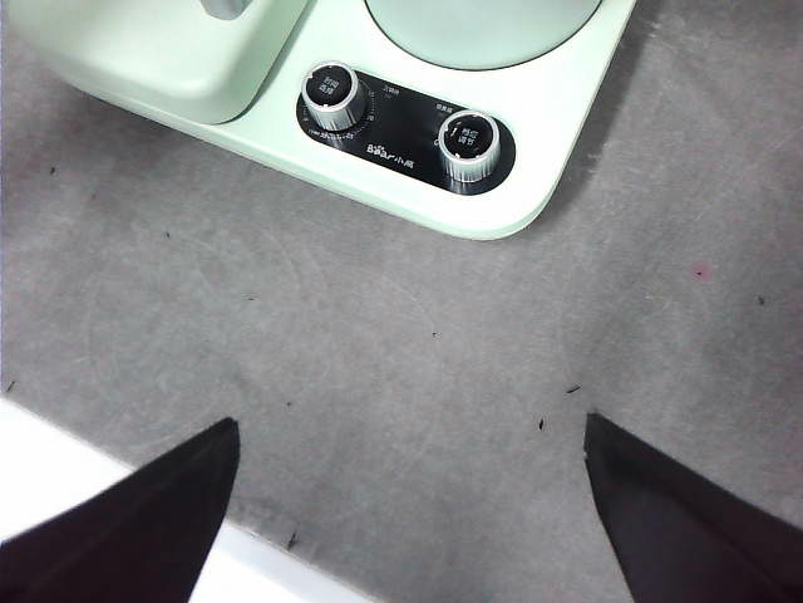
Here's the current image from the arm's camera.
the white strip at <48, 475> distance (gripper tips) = 346 millimeters
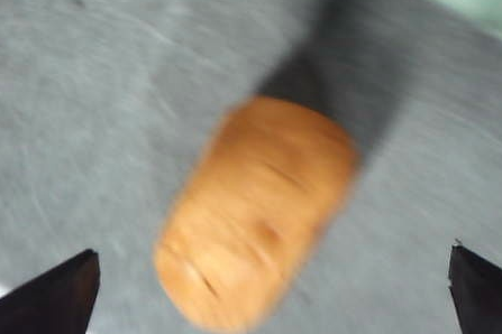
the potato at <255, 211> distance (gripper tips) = 32 millimeters
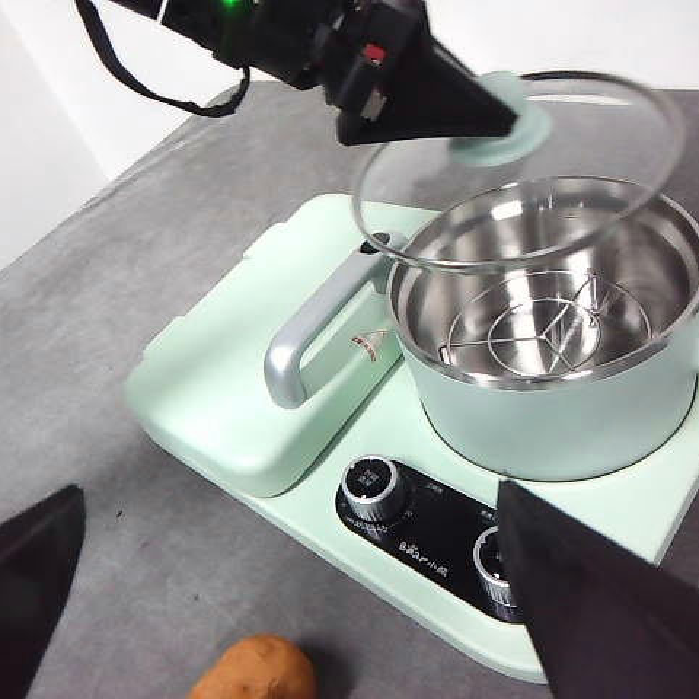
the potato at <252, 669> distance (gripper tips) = 268 millimeters
